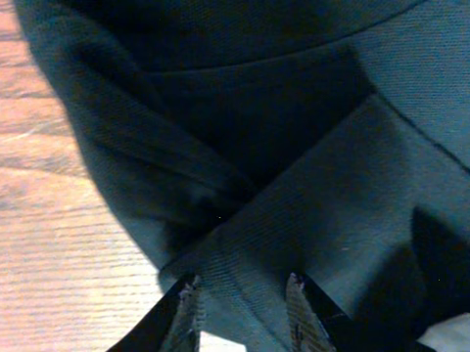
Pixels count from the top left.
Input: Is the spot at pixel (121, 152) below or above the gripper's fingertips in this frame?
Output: above
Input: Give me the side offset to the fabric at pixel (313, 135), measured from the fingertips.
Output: right 2.5 cm
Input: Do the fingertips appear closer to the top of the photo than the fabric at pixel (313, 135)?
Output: no
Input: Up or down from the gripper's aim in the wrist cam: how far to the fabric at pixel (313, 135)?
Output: up 3.6 cm
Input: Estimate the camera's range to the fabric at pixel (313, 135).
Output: roughly 11.1 cm
